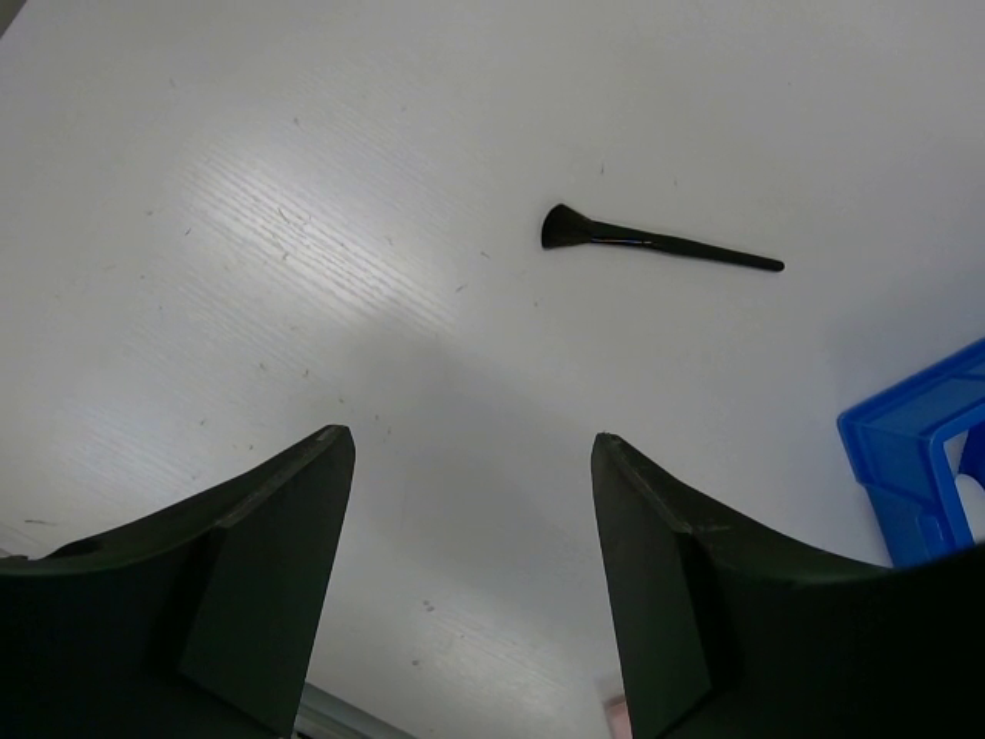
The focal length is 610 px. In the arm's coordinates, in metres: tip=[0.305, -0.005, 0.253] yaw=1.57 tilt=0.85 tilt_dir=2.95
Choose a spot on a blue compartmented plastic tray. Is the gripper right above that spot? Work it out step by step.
Blue compartmented plastic tray: pixel (894, 434)
Going straight down, the gripper lands at: (407, 380)
Gap right in the picture: about 0.306 m
Gap up in the picture: about -0.033 m
Picture right, in the arm's axes = (cos(yaw), sin(yaw)) = (cos(1.57), sin(1.57)) = (0.001, 1.000)
Picture up, in the arm's axes = (-sin(yaw), cos(yaw)) = (-1.000, 0.001)
Move = gap right * picture right + gap up * picture up = 0.306 * (0.001, 1.000) + (-0.033) * (-1.000, 0.001) = (0.033, 0.306) m
New position = tip + move = (0.305, -0.005) + (0.033, 0.306) = (0.338, 0.301) m
Length of the move = sqrt(0.033^2 + 0.306^2) = 0.308 m
Lined up (within 0.02 m)? 0.308 >= 0.02, so no
